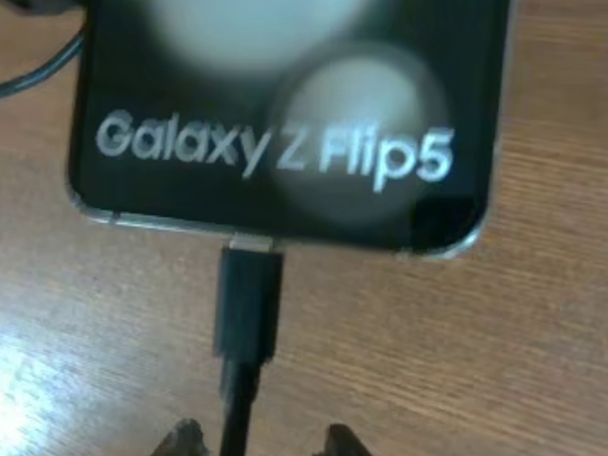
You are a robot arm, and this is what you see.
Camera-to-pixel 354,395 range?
approximately 0.227 m
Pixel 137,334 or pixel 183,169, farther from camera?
pixel 137,334
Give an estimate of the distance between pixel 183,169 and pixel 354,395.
approximately 0.156 m
